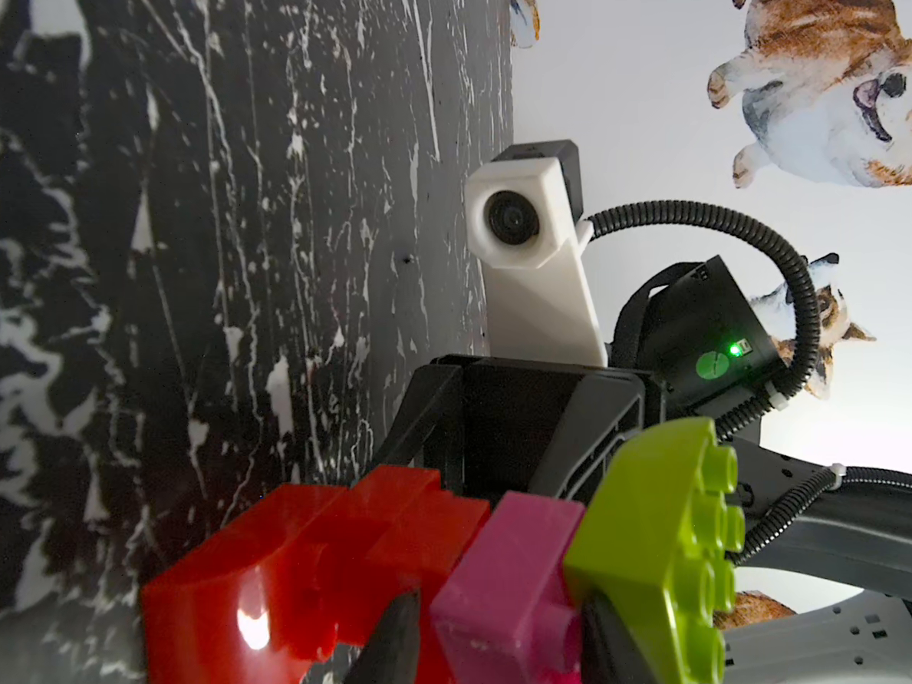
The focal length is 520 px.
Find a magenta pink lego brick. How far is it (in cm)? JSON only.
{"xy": [505, 619], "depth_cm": 8.3}
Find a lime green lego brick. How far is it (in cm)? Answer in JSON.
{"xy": [658, 533], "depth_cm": 9.0}
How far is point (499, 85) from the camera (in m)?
0.505
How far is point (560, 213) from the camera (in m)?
0.165
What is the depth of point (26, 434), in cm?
7.4
